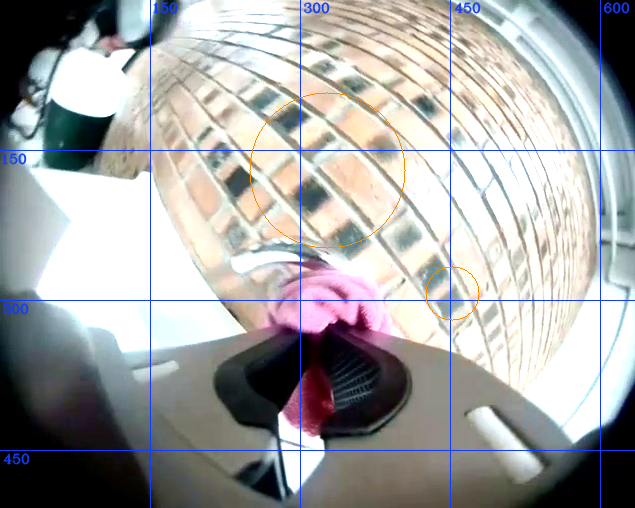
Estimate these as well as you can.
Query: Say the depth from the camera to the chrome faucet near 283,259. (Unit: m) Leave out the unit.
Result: 0.108
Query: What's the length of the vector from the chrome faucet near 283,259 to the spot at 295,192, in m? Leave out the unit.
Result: 0.118
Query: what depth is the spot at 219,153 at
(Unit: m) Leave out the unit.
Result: 0.196
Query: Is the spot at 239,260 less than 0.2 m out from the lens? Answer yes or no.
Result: yes
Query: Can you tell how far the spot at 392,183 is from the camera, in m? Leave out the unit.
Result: 0.172
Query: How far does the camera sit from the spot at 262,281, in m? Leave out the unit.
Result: 0.215
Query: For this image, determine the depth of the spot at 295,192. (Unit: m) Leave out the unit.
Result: 0.190
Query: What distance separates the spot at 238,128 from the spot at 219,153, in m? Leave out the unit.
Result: 0.052
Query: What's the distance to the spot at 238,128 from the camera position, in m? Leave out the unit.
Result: 0.186
